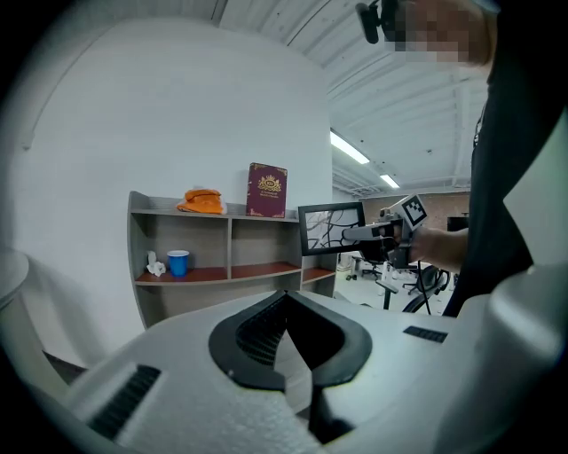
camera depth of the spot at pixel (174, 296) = 41.4cm
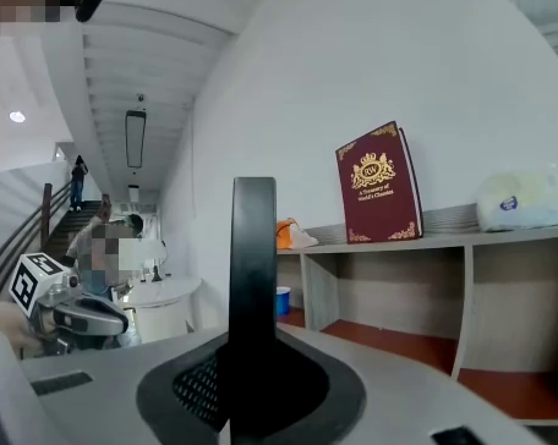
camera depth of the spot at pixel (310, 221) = 58.1cm
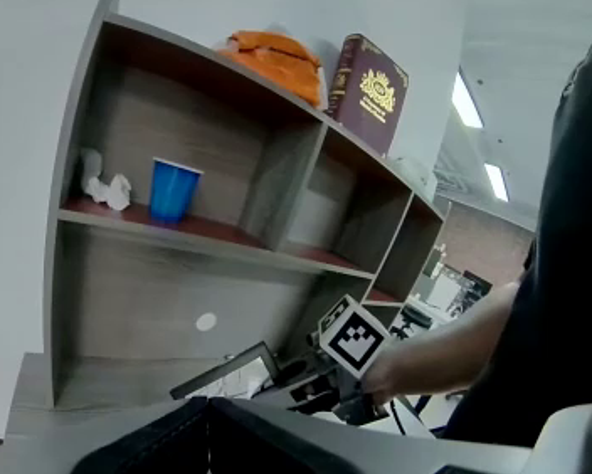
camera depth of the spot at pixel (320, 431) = 7.1cm
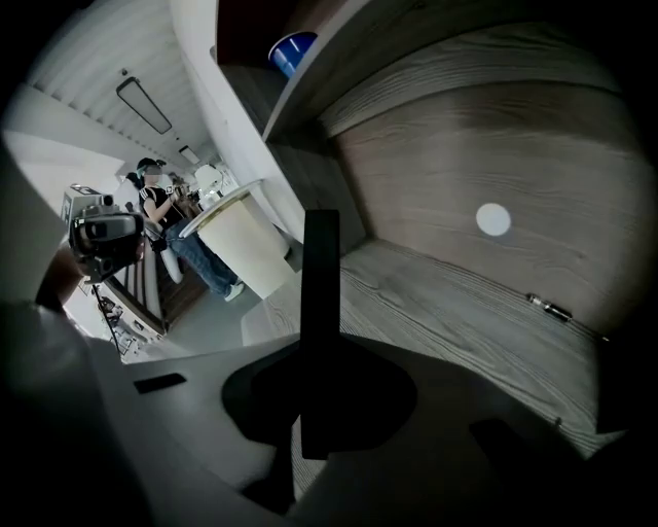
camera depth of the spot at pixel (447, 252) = 25.1cm
